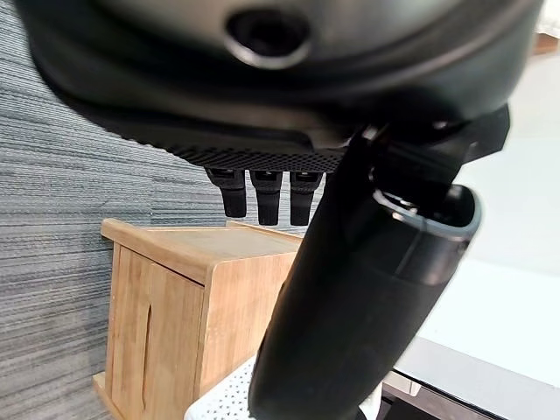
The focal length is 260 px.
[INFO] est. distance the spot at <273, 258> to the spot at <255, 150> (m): 0.326
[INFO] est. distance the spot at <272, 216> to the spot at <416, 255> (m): 0.135
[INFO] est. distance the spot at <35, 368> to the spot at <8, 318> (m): 0.128
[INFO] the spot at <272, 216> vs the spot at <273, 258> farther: spot at <273, 258>
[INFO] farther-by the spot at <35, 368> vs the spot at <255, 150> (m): 0.465
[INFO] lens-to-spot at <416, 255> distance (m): 0.055
